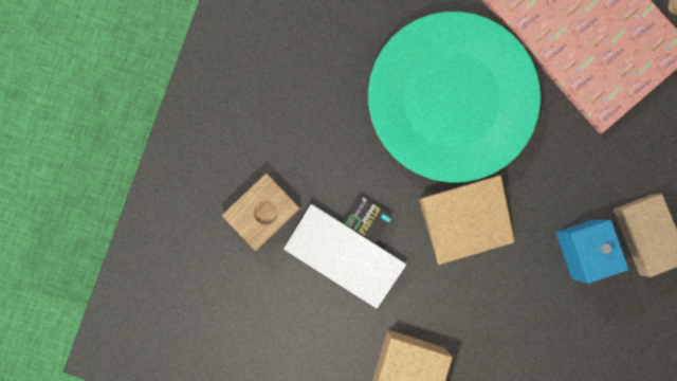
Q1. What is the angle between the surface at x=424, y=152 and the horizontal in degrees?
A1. 20

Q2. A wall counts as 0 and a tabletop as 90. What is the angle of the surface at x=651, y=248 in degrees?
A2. 90

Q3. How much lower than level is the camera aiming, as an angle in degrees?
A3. 87

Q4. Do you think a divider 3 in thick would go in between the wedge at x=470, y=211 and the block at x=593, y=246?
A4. No

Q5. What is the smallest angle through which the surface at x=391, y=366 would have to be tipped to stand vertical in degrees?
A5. 90

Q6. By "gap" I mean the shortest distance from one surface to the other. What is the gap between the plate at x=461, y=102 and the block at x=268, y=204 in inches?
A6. 6

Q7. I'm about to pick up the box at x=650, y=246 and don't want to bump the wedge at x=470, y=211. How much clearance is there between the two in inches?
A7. 6

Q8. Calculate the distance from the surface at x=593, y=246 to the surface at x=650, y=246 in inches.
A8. 3

